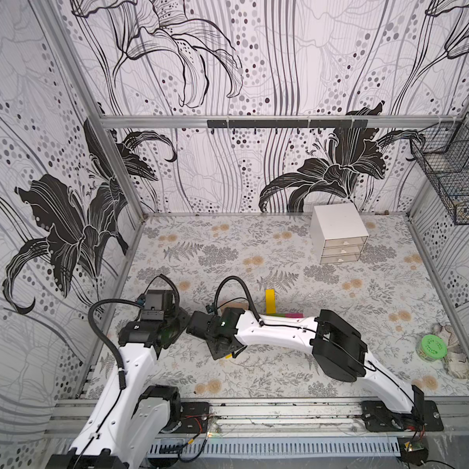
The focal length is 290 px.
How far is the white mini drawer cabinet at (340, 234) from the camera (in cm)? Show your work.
Real span ≈ 21.7 cm
Edges: (339, 205), (341, 263)
Span in the image = √((341 - 339)² + (263 - 205)²) = 58 px
Distance from the camera = focal length × real span / span in the image = 290 × 21.7 / 58 = 108.5 cm
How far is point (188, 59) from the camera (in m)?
0.81
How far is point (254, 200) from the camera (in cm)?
123.4
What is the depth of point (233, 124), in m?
0.92
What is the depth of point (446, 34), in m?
0.77
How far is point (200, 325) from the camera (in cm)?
68.1
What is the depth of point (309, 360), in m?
0.85
